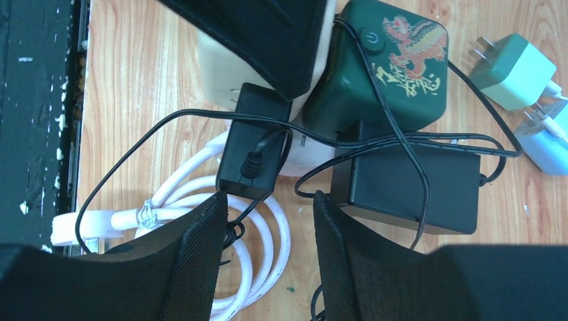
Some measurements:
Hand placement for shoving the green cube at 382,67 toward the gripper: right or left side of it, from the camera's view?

Right.

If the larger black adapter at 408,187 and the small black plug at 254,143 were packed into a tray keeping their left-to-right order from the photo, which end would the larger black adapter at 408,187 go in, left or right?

Right.

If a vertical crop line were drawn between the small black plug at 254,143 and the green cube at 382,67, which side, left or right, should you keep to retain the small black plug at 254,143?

Left.

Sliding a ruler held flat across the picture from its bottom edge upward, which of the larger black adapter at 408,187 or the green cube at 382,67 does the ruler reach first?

The larger black adapter.

